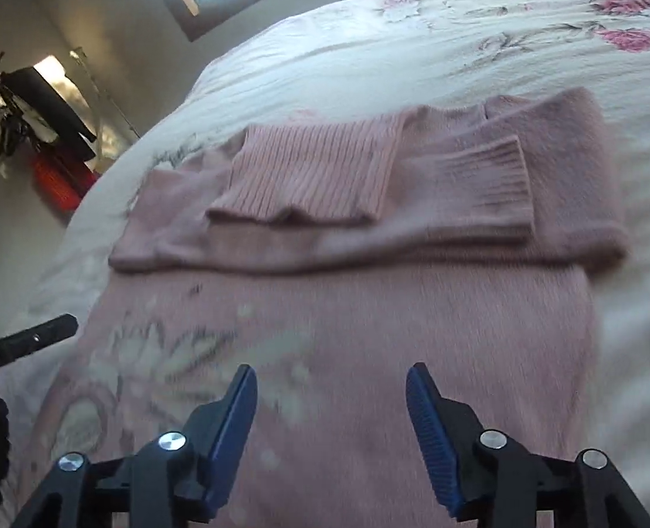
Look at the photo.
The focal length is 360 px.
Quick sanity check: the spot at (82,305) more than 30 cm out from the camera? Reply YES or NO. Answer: YES
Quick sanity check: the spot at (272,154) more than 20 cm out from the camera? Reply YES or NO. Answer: YES
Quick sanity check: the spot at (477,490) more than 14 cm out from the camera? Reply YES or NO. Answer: NO
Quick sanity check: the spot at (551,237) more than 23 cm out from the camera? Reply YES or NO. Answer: NO
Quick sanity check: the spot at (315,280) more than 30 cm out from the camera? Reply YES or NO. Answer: NO
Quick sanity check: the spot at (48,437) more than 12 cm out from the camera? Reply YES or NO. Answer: YES
